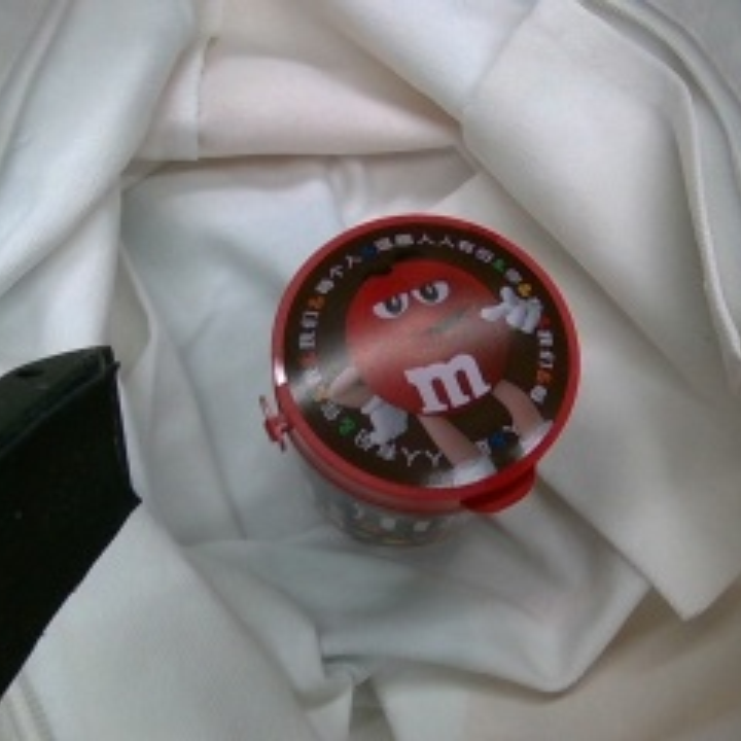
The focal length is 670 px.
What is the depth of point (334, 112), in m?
0.225
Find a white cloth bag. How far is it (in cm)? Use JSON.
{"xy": [106, 159], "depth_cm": 18.5}
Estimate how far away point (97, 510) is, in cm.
8.5
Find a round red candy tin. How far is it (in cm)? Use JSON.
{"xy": [424, 338], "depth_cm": 13.8}
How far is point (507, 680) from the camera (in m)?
0.175
